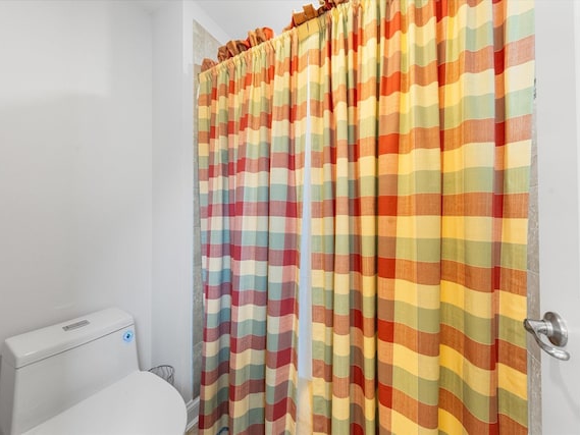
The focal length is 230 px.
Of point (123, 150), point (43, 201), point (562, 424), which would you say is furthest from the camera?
point (123, 150)

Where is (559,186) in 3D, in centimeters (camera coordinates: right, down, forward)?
(50, -6, 43)

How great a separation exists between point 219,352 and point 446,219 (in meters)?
1.18

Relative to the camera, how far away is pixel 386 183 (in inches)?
29.2

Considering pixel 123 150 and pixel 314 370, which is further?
pixel 123 150

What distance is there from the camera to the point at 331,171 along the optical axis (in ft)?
2.84

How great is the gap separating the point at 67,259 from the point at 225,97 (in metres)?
1.04

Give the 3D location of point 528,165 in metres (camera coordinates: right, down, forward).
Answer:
(0.58, -0.13, 0.56)

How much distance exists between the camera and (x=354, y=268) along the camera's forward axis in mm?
850

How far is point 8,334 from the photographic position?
0.87 m

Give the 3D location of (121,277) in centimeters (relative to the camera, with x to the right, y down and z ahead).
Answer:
(-87, 31, 121)

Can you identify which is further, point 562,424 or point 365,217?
point 365,217

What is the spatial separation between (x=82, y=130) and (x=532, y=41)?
5.32ft

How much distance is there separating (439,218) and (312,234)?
405mm

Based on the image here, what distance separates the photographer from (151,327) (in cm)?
133

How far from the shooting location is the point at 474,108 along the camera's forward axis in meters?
0.61

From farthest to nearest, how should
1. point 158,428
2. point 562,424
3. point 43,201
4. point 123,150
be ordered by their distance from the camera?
point 123,150
point 43,201
point 158,428
point 562,424

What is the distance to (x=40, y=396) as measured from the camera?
82 centimetres

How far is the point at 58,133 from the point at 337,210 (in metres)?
1.22

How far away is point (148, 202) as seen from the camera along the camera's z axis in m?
1.33

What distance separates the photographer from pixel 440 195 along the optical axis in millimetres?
668

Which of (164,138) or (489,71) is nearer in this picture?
(489,71)

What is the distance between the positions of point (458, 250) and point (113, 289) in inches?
58.4
